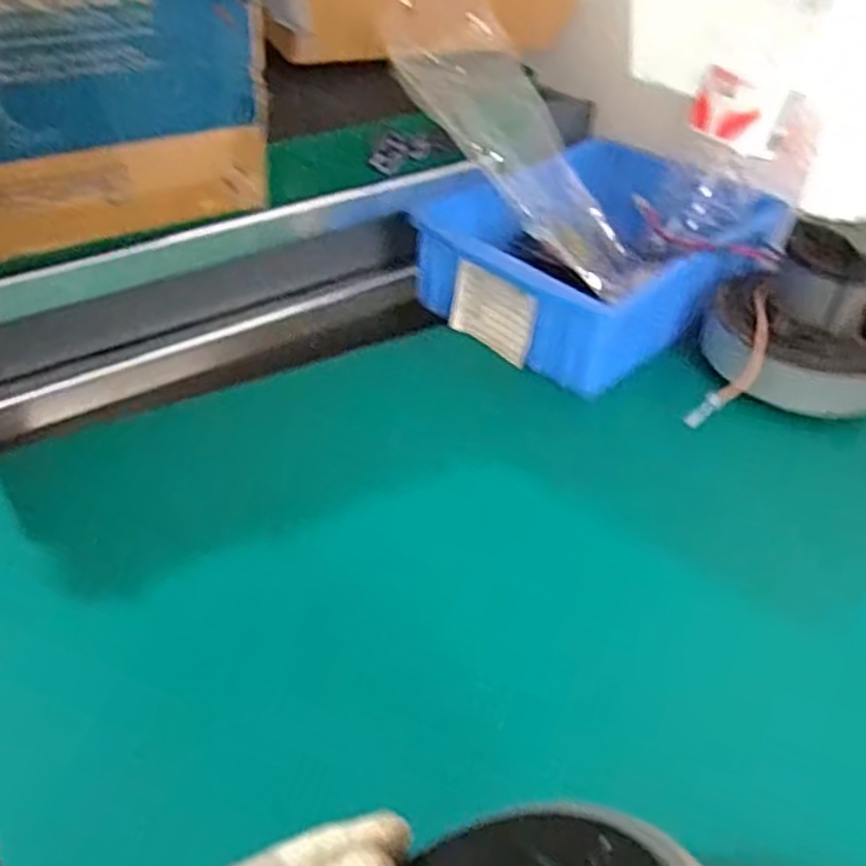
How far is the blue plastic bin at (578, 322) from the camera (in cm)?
62.0
